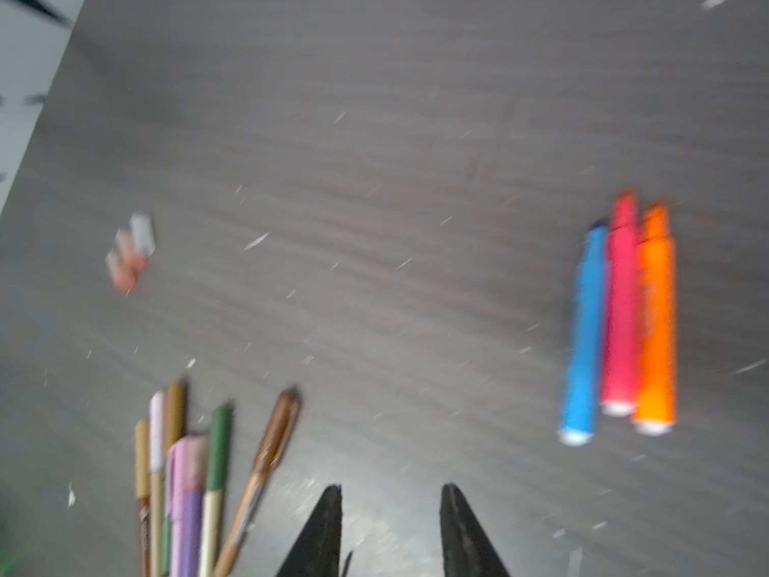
Would the gripper have to move left or right to meet the orange pen located at x=654, y=418?
right
Would the gripper have to move left or right to meet the pink pen located at x=620, y=365?
right
How far ahead of the fingertips, along the gripper's axis, is the pink pen located at x=620, y=365?
about 93 mm
